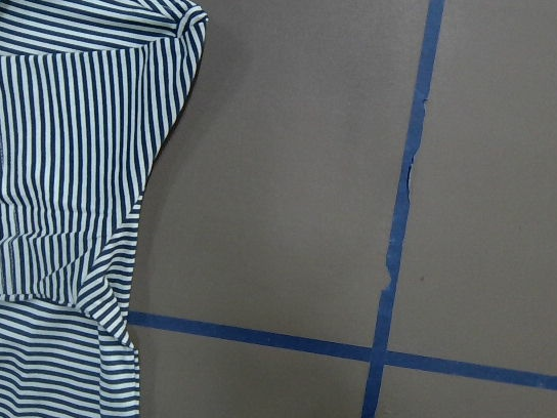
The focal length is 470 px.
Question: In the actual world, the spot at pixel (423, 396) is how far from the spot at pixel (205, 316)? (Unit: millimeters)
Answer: about 159 millimeters

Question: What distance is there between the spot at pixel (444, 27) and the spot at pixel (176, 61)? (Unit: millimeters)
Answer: about 181 millimeters

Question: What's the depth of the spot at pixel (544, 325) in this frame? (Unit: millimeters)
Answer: about 315 millimeters

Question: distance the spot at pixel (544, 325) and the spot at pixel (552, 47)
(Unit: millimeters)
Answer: about 187 millimeters

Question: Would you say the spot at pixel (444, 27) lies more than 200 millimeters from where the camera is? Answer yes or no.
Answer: yes

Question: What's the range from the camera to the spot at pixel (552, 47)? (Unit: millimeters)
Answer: about 310 millimeters

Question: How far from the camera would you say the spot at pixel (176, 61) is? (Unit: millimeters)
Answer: about 317 millimeters

